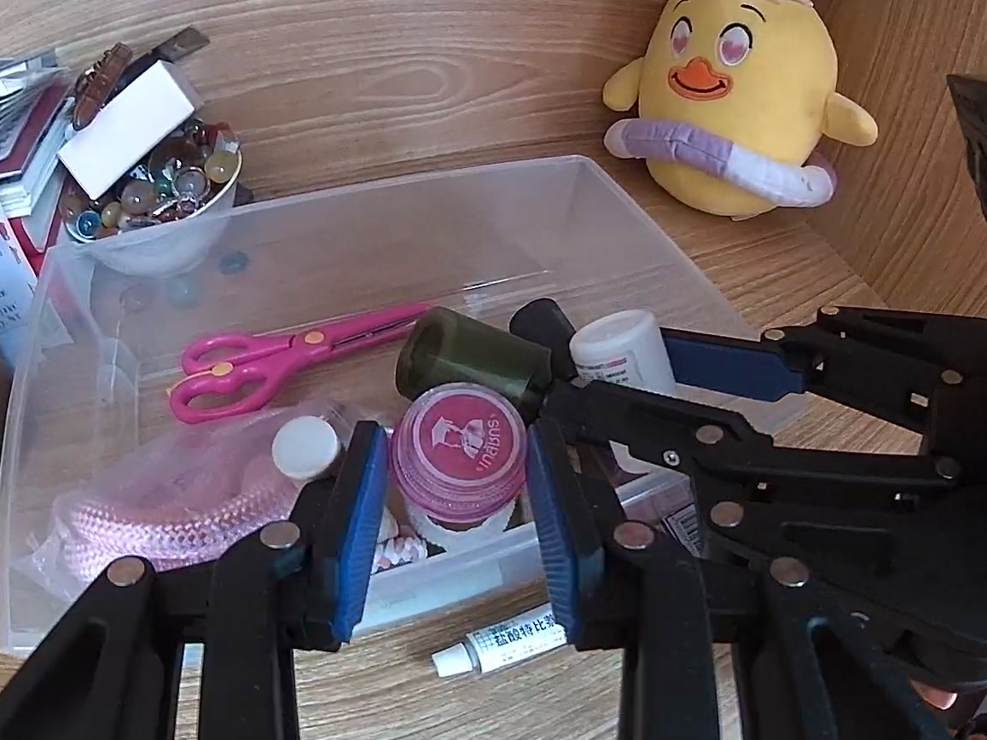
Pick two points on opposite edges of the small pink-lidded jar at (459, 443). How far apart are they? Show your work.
Actual size: about 3.6 cm
Edges: (459, 383), (459, 532)
Size in pixels = 532 - 383 = 149 px
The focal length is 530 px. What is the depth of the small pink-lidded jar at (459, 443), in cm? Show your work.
Depth = focal length * actual size / size in pixels = 530 * 3.6 / 149 = 12.8 cm
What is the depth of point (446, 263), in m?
0.265
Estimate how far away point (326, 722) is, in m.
0.133
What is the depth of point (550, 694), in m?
0.146
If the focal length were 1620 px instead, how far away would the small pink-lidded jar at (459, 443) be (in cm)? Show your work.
Depth = focal length * actual size / size in pixels = 1620 * 3.6 / 149 = 39.1 cm
